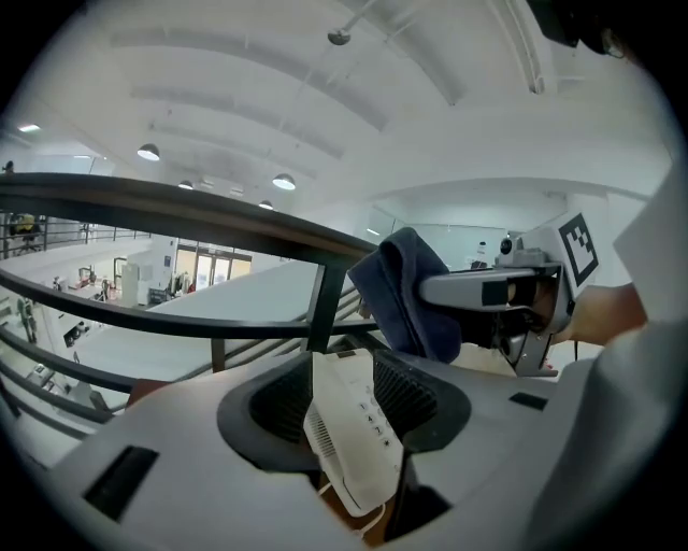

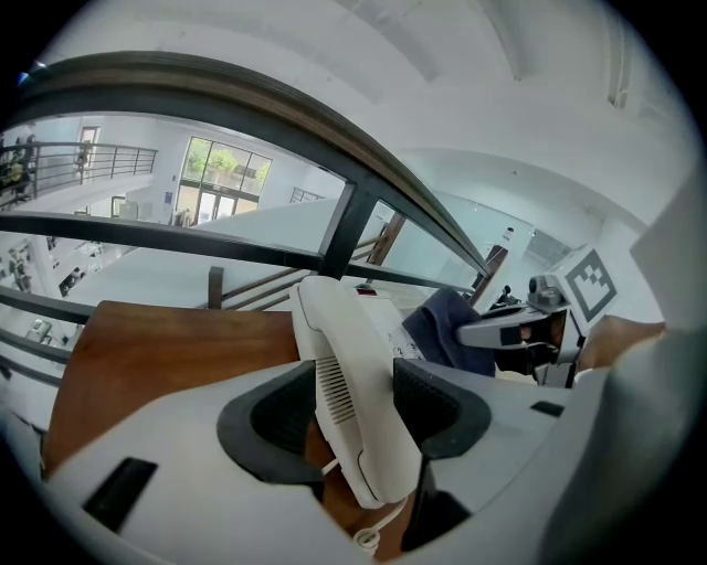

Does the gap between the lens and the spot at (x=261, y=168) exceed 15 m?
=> no
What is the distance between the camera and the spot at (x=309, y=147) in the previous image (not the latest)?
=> The spot at (x=309, y=147) in the previous image (not the latest) sits about 4.11 m away.
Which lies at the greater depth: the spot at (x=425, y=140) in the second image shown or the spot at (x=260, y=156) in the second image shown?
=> The spot at (x=260, y=156) in the second image shown is the farther one.
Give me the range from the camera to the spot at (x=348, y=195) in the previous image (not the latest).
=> That's 3.99 m.
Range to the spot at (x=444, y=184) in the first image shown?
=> I'd estimate 2.05 m.
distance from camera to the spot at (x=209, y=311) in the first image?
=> Roughly 1.46 m.
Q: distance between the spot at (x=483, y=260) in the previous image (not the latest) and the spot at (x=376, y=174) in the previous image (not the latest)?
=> Somewhere around 2.80 m.
